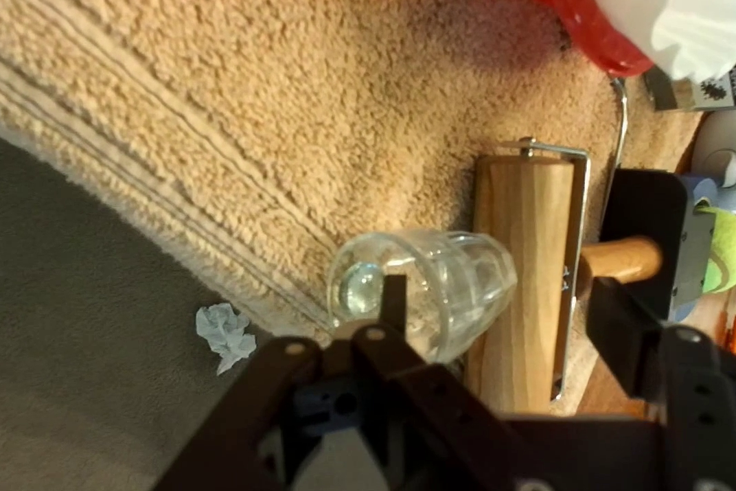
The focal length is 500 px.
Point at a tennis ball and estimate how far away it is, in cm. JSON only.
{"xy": [727, 250], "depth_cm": 34.6}
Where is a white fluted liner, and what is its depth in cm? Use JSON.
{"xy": [690, 35], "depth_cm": 16.6}
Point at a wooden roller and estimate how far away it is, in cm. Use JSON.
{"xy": [524, 226], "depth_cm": 19.8}
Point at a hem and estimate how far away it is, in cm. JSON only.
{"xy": [168, 213], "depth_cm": 14.5}
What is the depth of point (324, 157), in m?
0.168
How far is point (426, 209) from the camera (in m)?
0.204
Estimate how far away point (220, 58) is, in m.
0.140
